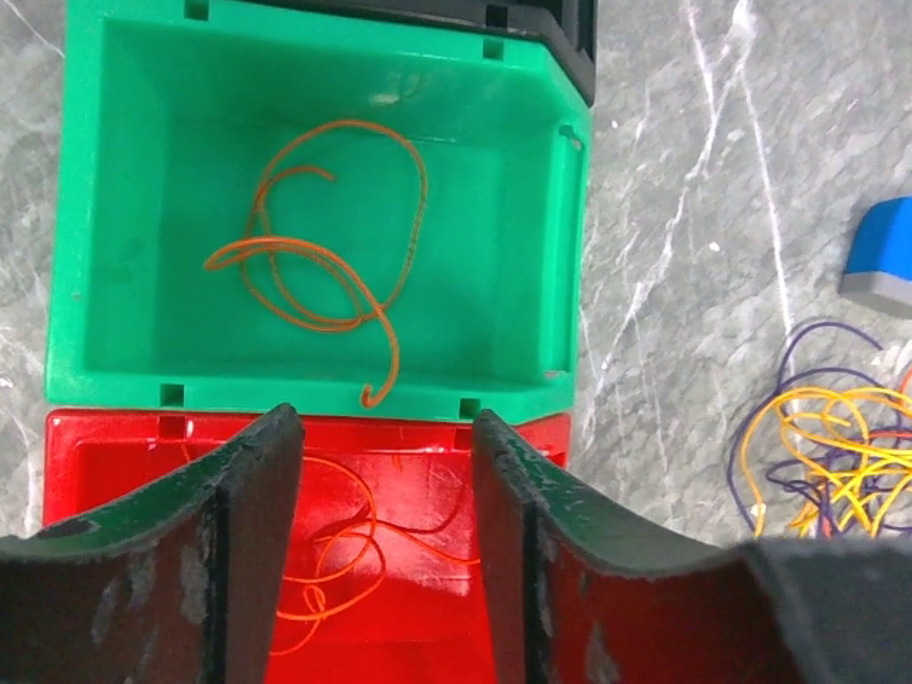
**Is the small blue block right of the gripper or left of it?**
right

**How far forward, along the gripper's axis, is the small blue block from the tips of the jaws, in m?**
0.128

